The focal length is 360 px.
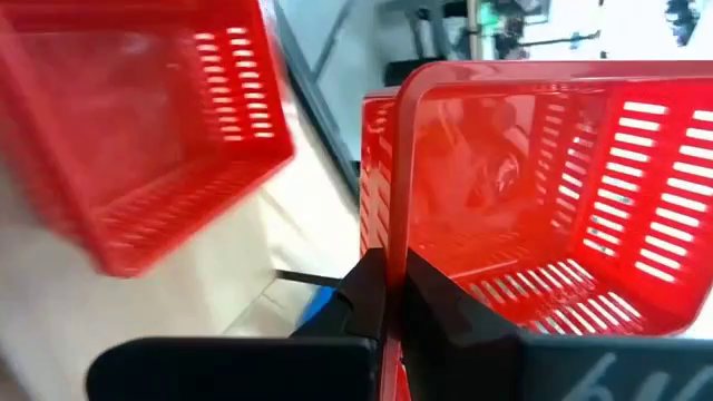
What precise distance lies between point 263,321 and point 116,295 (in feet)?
0.73

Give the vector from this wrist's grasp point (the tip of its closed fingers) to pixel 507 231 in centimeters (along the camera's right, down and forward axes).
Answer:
(6.9, -0.4, 8.3)

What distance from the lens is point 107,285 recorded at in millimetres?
219

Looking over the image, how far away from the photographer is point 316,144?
1.710ft

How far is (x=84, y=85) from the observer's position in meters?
0.21

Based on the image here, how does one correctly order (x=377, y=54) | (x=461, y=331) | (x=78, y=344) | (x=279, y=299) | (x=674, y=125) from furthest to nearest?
(x=377, y=54)
(x=279, y=299)
(x=78, y=344)
(x=674, y=125)
(x=461, y=331)

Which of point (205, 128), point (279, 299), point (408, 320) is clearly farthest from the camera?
point (279, 299)

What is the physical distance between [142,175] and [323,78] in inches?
89.47

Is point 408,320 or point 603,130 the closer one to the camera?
point 408,320

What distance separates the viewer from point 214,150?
11.84 inches

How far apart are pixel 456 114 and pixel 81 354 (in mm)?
245

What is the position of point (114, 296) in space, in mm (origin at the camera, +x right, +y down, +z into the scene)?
(-152, 58, 222)

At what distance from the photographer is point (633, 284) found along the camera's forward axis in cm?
17.7

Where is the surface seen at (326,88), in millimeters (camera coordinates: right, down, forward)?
(-214, -776, 2431)

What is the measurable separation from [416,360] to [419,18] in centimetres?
424.9

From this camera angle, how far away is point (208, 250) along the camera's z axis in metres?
0.29

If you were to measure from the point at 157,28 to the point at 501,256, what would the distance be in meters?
0.27

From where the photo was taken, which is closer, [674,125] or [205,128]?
[674,125]

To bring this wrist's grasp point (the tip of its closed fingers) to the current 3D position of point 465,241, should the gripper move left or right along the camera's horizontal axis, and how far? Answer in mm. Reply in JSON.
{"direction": "right", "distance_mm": 45}

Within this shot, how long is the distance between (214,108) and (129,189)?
93mm

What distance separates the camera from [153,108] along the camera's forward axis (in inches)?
10.04

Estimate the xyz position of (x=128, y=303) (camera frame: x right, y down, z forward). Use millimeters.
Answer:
(-148, 64, 231)

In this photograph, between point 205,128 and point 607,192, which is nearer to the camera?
point 607,192

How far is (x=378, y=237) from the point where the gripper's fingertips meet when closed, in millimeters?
10

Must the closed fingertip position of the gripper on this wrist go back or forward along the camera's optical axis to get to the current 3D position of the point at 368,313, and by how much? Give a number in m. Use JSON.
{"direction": "back", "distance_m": 0.044}

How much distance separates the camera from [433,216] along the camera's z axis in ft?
0.58

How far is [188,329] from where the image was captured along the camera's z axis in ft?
0.90
